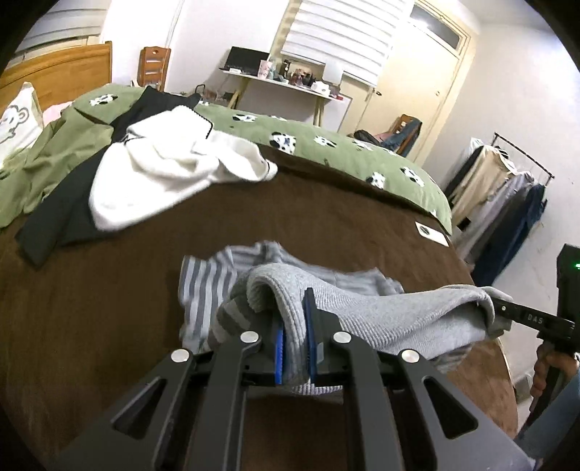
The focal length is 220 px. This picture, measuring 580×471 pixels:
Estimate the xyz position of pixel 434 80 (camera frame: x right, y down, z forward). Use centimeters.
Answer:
(152.3, -169.6, 153.7)

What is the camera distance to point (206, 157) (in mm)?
486

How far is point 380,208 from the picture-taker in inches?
30.72

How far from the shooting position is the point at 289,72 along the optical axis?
160.6cm

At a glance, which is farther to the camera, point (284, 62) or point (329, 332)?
point (284, 62)

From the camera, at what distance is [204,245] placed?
1.372ft

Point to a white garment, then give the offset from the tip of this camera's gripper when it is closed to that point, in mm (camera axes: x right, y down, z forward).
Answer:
(163, 173), offset (-289, -184, 299)

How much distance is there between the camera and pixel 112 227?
1.108 feet

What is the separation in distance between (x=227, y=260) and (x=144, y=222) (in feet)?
0.70

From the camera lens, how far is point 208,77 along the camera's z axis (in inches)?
63.11

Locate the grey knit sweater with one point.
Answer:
(381, 312)

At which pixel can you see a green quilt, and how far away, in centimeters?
(326,144), 76.2 centimeters

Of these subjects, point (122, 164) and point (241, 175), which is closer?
point (122, 164)

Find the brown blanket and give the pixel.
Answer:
(109, 312)

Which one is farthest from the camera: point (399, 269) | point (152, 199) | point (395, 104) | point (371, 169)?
point (395, 104)

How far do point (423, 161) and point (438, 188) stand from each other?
1.70 metres

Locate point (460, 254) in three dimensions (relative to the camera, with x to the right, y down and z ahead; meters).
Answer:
(1.033, 0.093, 1.068)

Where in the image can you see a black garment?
[58,217]

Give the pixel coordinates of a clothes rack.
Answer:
(508, 191)

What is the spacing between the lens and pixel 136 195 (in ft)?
1.30

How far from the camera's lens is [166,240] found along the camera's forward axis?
393 mm

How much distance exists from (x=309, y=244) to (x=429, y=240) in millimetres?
521

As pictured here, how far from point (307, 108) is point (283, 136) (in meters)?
1.44
